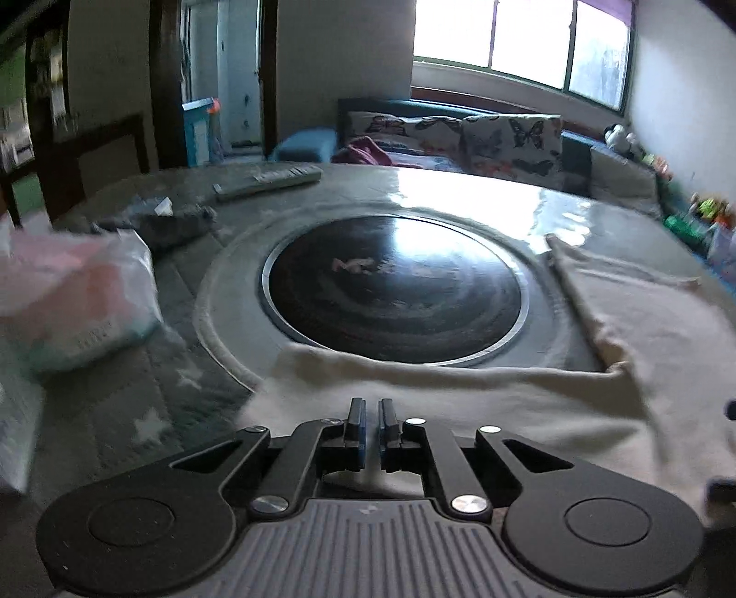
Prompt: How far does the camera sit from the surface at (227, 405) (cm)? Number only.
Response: 17.6

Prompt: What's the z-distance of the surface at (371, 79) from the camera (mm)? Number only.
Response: 1568

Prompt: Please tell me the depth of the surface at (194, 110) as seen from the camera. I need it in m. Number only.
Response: 2.254

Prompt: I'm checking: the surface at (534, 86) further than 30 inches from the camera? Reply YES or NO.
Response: YES.

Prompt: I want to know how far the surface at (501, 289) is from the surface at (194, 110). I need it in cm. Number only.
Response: 314.4

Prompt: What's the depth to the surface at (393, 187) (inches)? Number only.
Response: 18.2

